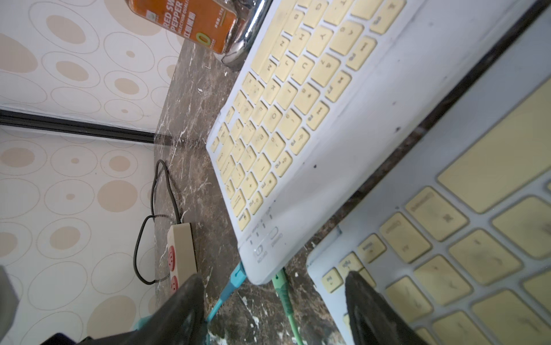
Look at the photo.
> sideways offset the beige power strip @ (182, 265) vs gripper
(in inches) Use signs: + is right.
-5.7
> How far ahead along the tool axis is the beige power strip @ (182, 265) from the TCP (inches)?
5.6
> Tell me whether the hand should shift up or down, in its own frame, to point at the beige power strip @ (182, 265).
down
